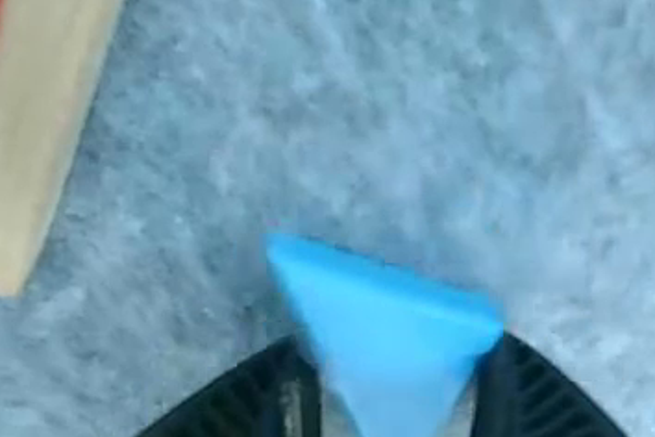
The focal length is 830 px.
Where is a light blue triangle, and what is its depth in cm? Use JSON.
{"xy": [383, 317], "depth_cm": 10.8}
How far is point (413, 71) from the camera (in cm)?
9.5
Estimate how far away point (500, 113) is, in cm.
9.7
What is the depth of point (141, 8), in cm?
9.4
